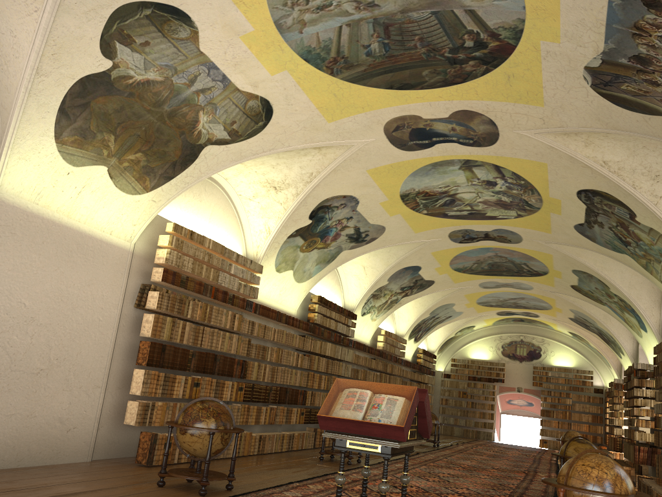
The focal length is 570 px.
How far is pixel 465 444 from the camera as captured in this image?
28809 mm

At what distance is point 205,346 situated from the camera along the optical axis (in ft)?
42.5

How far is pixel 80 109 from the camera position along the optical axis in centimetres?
915

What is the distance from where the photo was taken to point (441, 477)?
46.6 ft

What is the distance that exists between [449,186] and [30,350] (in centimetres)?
1067

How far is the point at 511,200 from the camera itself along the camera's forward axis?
51.6 ft

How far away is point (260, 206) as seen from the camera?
1505 centimetres

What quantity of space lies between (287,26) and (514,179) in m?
7.50

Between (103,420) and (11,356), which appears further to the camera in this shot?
(103,420)

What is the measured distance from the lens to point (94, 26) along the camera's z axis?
8.21m

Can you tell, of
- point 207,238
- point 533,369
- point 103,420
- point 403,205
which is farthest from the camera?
point 533,369

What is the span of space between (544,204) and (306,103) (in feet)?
24.7

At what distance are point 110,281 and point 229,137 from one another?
363 cm

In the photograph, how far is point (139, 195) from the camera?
11158 mm

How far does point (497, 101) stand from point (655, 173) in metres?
3.53

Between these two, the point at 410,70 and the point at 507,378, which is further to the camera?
the point at 507,378

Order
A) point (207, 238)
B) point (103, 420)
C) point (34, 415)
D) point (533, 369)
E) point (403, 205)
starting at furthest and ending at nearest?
point (533, 369)
point (403, 205)
point (207, 238)
point (103, 420)
point (34, 415)

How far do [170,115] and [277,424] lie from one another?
9.60 meters

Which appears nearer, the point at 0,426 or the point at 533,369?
the point at 0,426

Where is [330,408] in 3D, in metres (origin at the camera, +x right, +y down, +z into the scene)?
(-0.01, 2.09, 8.07)

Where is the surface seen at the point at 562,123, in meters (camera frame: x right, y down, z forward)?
(4.30, -2.54, 10.67)

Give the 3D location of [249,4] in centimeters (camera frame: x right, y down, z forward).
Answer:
(-122, -383, 861)

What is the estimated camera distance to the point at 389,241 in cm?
1923
